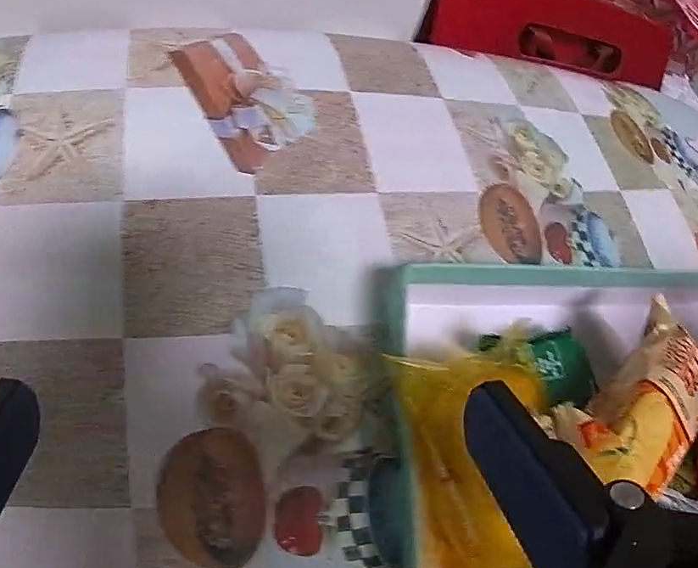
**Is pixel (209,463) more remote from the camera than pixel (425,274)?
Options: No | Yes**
No

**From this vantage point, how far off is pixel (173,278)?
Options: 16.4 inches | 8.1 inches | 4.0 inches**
8.1 inches

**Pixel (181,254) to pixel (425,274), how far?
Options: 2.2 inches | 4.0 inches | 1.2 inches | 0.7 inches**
4.0 inches

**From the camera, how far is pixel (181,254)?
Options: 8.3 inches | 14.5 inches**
8.3 inches

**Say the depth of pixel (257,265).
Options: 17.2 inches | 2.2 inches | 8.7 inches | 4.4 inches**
8.7 inches

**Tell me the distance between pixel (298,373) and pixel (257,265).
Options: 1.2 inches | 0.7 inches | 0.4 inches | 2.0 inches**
2.0 inches

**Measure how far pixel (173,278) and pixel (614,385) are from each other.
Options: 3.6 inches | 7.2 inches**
7.2 inches

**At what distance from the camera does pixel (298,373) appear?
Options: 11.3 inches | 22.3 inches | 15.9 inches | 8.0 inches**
8.0 inches

